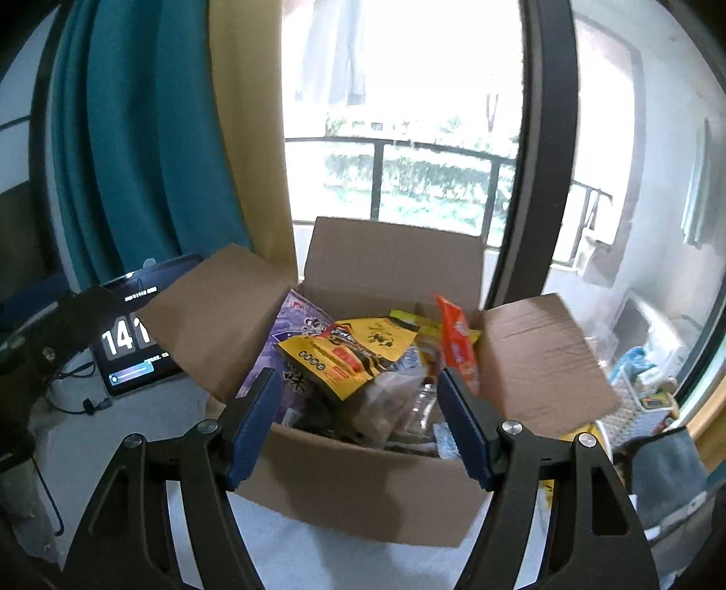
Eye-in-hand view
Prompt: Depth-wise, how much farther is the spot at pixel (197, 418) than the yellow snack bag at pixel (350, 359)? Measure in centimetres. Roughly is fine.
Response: 4 cm

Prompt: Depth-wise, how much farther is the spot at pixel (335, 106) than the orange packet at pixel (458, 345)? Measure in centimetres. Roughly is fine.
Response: 68 cm

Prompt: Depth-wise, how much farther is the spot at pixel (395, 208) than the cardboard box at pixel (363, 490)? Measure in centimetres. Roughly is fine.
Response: 161 cm

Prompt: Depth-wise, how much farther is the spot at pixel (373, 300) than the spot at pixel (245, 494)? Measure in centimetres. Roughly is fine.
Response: 19 cm

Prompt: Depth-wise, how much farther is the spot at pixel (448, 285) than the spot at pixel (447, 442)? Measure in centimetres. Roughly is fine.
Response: 17 cm

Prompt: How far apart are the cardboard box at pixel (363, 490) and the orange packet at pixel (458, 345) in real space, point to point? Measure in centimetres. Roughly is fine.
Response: 16 cm

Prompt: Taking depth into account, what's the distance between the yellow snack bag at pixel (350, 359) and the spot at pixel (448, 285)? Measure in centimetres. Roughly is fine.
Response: 19 cm

